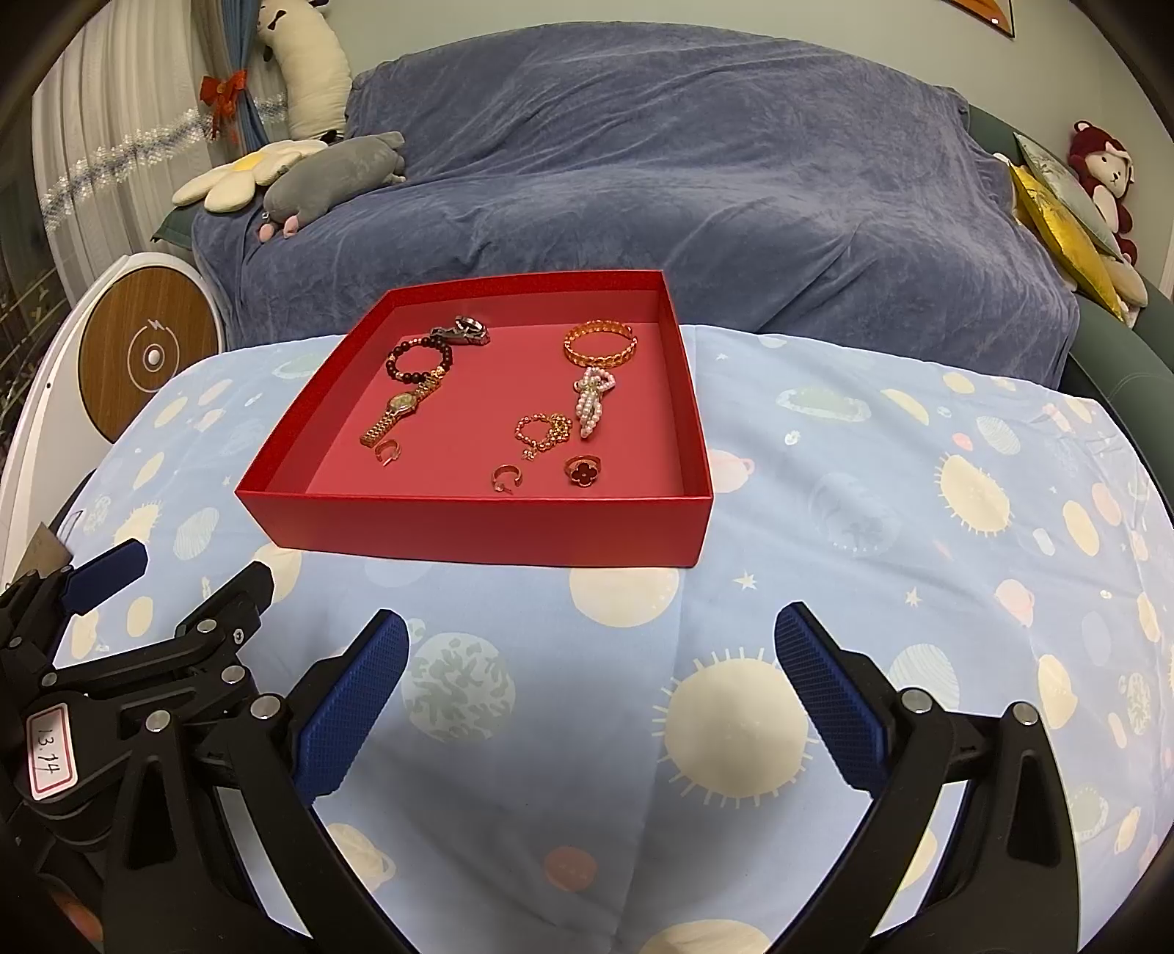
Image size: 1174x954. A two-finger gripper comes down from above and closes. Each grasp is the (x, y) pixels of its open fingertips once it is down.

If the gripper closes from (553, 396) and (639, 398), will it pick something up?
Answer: Yes

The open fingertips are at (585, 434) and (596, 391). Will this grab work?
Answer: No

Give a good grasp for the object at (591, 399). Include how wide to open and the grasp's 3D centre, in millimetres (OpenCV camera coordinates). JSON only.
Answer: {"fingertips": [[561, 400], [618, 406]], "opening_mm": 37, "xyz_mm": [1, -47, 286]}

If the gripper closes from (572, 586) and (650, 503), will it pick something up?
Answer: No

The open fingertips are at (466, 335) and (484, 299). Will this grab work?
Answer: Yes

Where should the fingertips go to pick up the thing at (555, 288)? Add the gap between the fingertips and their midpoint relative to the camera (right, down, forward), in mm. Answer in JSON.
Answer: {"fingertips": [[640, 439], [741, 476]], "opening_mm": 57, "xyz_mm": [53, -10, 227]}

